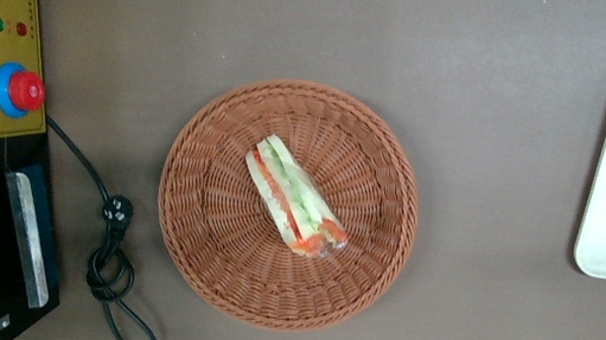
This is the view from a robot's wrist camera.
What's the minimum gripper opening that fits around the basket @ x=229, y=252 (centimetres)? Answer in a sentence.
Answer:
The width of the basket @ x=229, y=252 is 29.5 centimetres.
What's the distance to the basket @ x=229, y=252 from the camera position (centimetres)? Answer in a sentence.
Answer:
From the lens, the basket @ x=229, y=252 is about 57.7 centimetres away.
